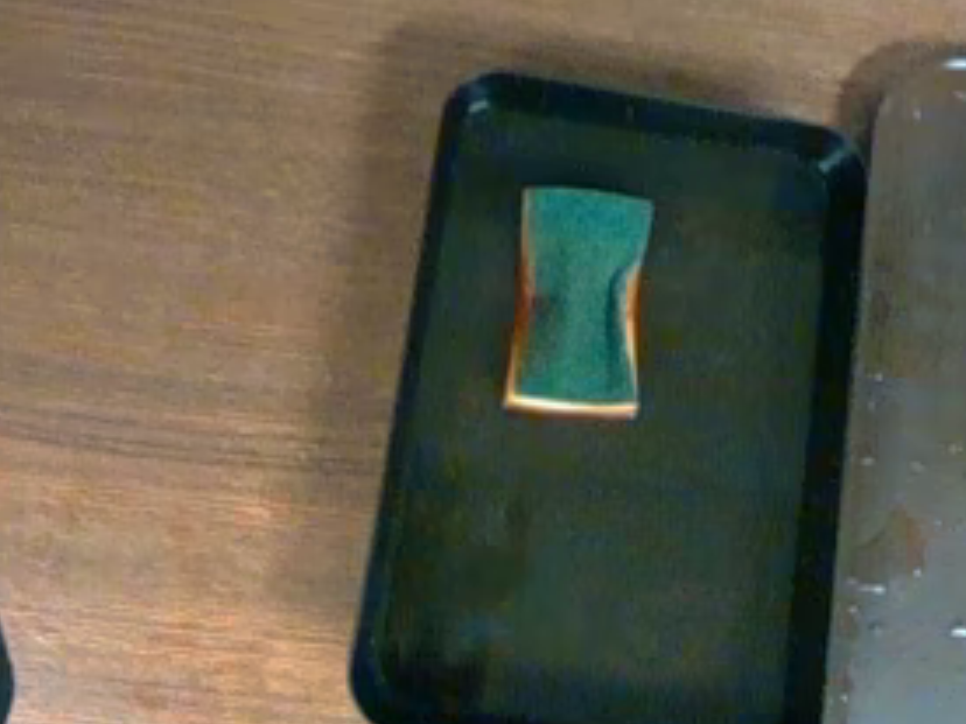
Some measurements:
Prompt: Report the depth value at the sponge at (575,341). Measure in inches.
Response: The sponge at (575,341) sits about 19.1 in away.

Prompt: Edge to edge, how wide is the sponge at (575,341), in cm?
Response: Around 4.9 cm across.

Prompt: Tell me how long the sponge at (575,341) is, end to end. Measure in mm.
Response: around 98 mm

